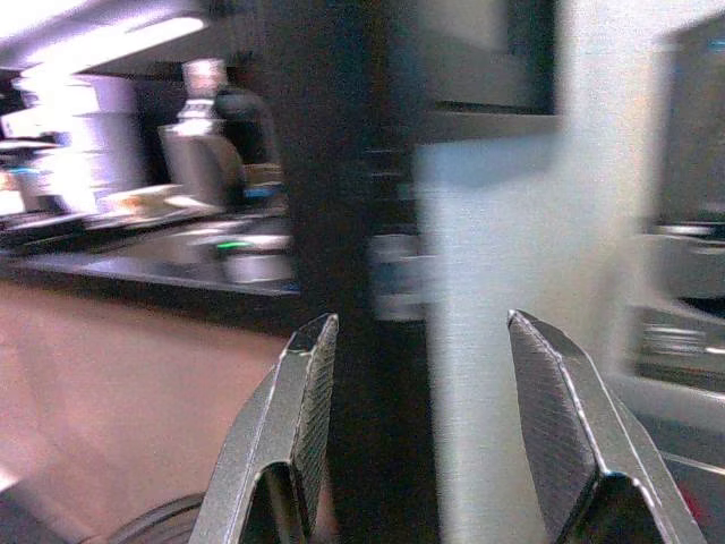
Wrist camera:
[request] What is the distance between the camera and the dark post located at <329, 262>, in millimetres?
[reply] 376 millimetres
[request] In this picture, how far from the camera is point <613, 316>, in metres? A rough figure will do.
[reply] 0.45 metres
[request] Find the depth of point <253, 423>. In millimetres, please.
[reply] 75 millimetres
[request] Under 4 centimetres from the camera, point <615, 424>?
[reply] no
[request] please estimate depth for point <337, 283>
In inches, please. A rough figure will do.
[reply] 15 inches
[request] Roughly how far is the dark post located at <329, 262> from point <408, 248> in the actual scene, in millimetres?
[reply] 67 millimetres
